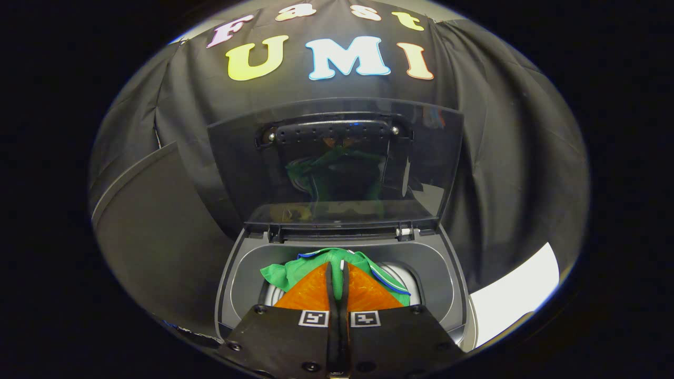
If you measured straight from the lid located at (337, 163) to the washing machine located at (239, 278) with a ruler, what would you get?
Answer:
24.5 cm
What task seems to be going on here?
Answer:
Handling a green cloth at a small washer
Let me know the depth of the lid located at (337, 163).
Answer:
21.2 cm
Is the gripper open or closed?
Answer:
The gripper looks closed, or nearly so, with its fingers close together.
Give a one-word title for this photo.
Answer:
Laundry
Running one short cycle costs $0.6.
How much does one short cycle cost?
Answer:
$0.6 per short cycle
